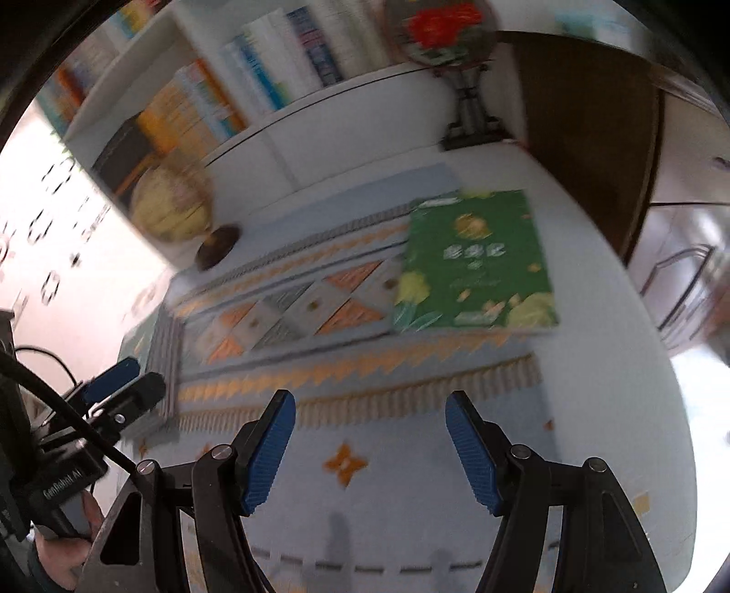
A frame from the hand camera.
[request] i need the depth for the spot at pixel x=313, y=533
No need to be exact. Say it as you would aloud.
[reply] two hundred four millimetres
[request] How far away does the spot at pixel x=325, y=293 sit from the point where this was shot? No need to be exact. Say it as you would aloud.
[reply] three hundred fifty-five millimetres
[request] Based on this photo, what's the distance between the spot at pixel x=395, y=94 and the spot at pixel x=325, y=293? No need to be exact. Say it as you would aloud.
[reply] four hundred four millimetres
